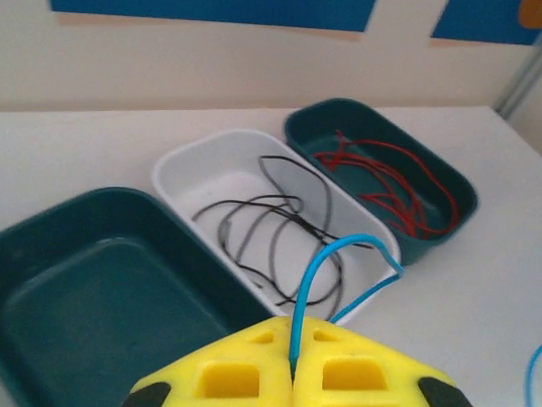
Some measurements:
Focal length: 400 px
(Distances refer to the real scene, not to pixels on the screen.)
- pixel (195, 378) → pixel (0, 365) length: 26.0 centimeters
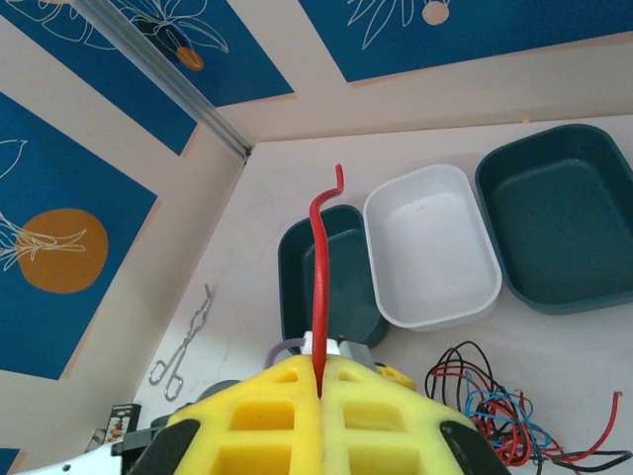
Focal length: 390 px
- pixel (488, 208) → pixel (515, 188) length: 6.9 centimeters
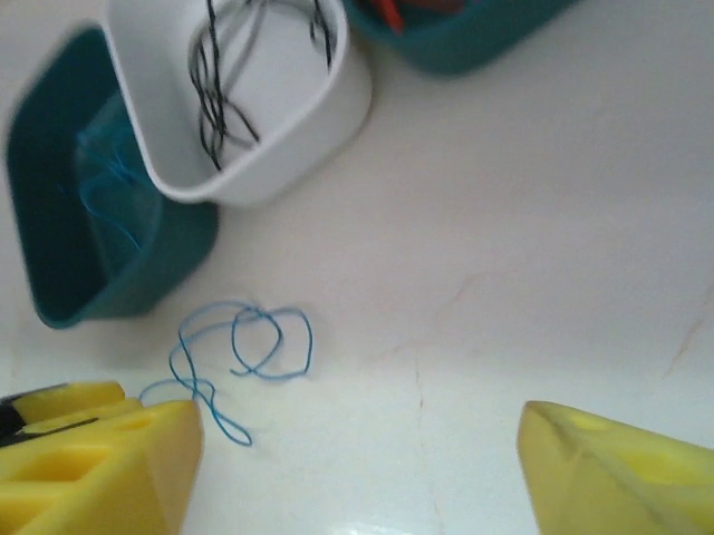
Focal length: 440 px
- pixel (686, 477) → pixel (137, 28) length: 44.5 centimeters
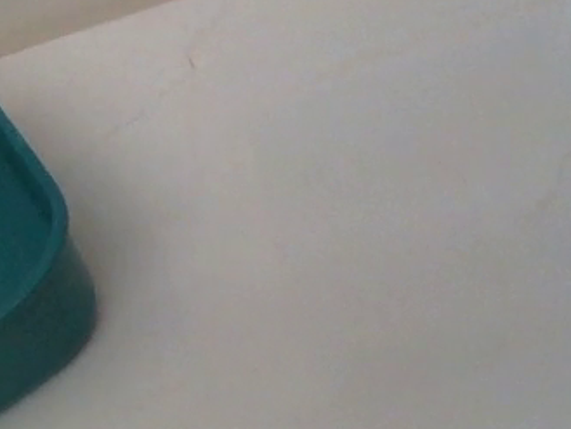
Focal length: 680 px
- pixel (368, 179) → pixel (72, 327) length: 16.0 centimeters
